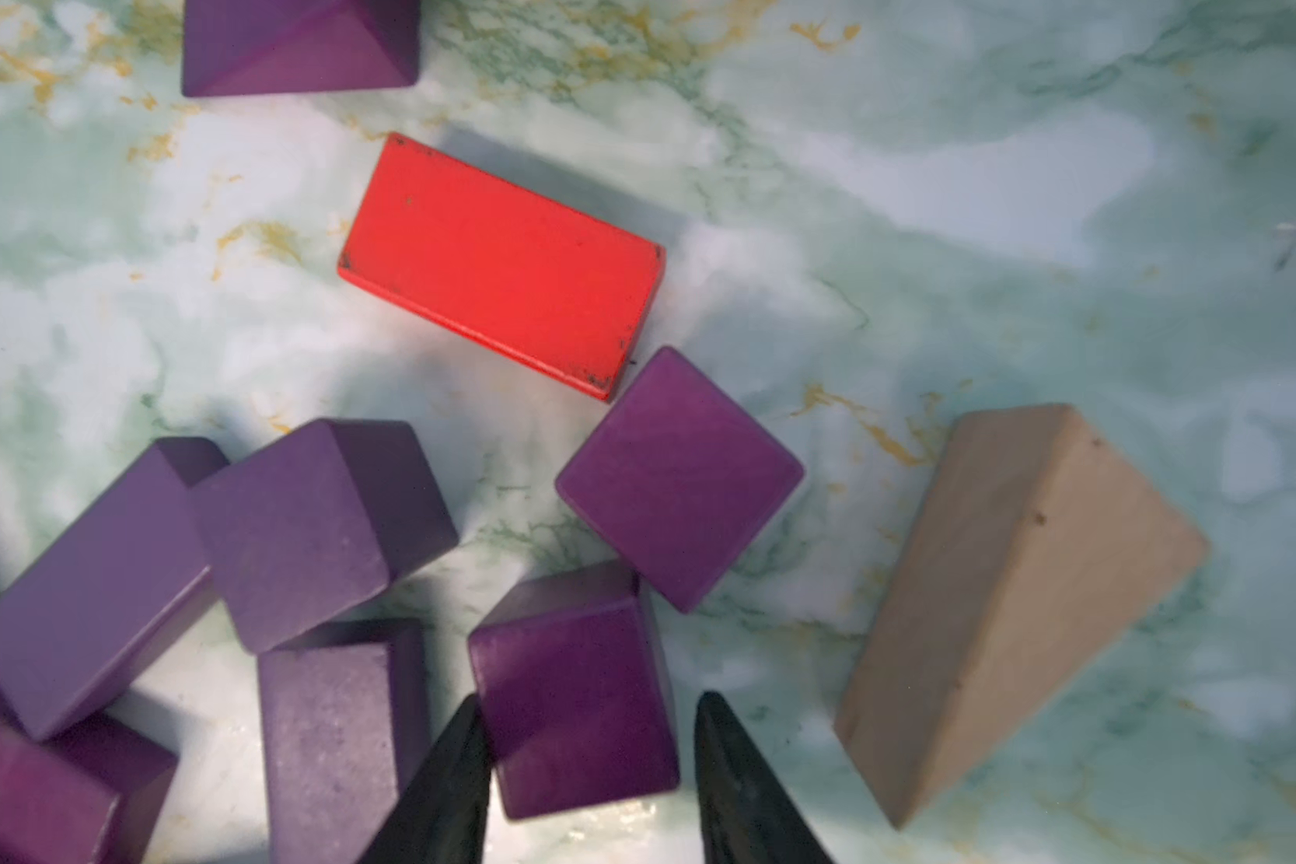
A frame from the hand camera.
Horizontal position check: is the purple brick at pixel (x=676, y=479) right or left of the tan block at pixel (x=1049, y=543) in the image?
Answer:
left
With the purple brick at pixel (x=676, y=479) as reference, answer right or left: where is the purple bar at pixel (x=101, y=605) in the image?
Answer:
left
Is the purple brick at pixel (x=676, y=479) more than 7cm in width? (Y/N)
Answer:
N
